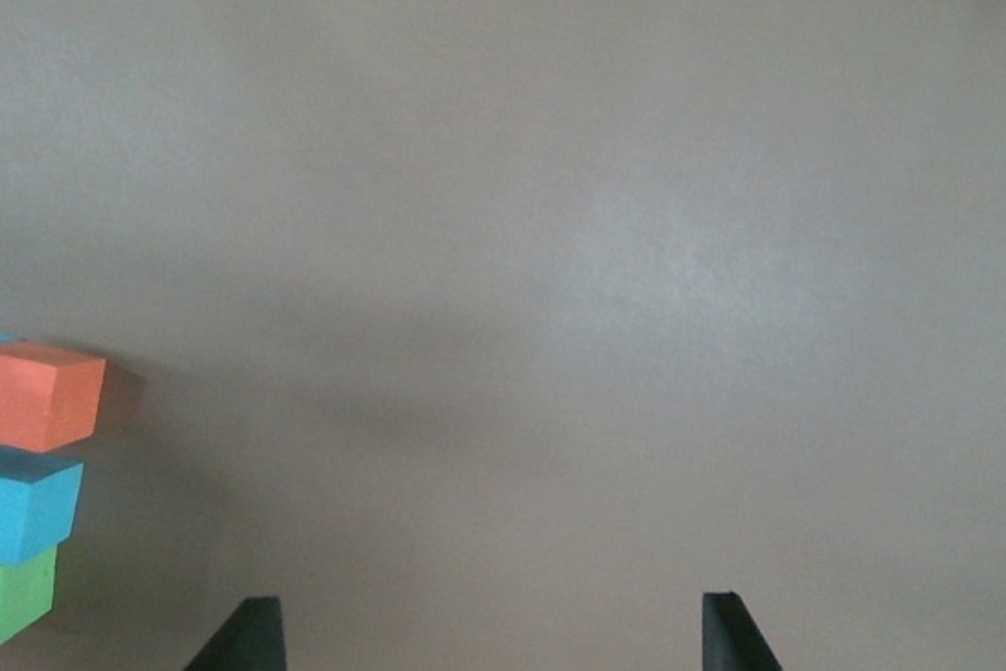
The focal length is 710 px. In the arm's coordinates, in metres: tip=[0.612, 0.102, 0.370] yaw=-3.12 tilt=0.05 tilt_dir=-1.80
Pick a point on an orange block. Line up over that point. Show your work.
Orange block: at (28, 394)
Going straight down, the gripper lands at: (515, 394)
Error right in the picture ≈ -0.320 m
Error up in the picture ≈ 0.015 m
Picture right, in the arm's axes = (cos(yaw), sin(yaw)) = (cos(-3.12), sin(-3.12)) = (-1.000, -0.022)
Picture up, in the arm's axes = (-sin(yaw), cos(yaw)) = (0.022, -1.000)
Move = error right * picture right + error up * picture up = -0.320 * (-1.000, -0.022) + 0.015 * (0.022, -1.000) = (0.320, -0.008) m
New position = tip + move = (0.612, 0.102) + (0.320, -0.008) = (0.932, 0.094) m
Length of the move = sqrt(0.320^2 + (-0.008)^2) = 0.320 m
Lined up before the move (within 0.02 m)? 0.320 >= 0.02, so no
